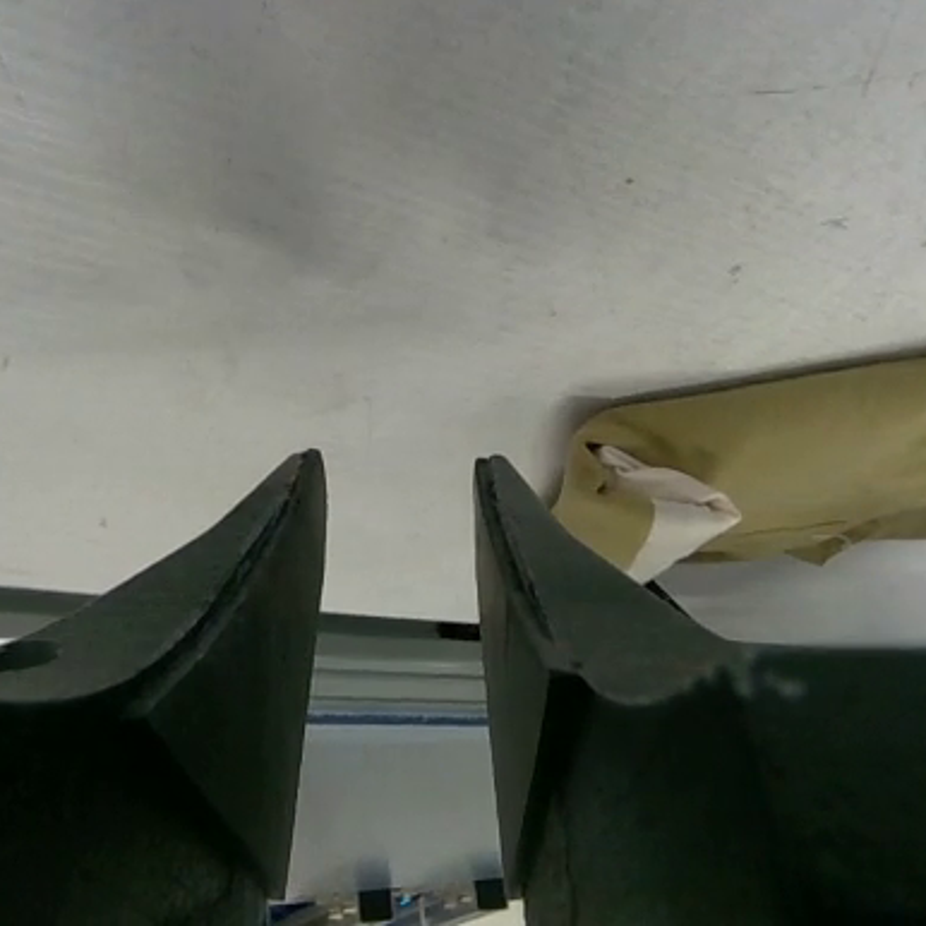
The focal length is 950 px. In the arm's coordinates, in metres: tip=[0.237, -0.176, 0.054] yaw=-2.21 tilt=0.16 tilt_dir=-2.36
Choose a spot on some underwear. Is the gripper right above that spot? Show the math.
Underwear: pixel (920, 449)
Spot straight below the gripper: (377, 285)
Gap right in the image ≈ 0.128 m
Gap up in the image ≈ -0.067 m
Image right, in the arm's axes = (cos(yaw), sin(yaw)) = (cos(-2.21), sin(-2.21)) = (-0.597, -0.803)
Image up, in the arm's axes = (-sin(yaw), cos(yaw)) = (0.803, -0.597)
Move = gap right × image right + gap up × image up = 0.128 × (-0.597, -0.803) + (-0.067) × (0.803, -0.597) = (-0.130, -0.063) m
New position = tip + move = (0.237, -0.176) + (-0.130, -0.063) = (0.107, -0.239) m
Length of the move = √((-0.130)² + (-0.063)²) = 0.144 m
Lined up (within 0.02 m)? 0.144 ≥ 0.02, so no
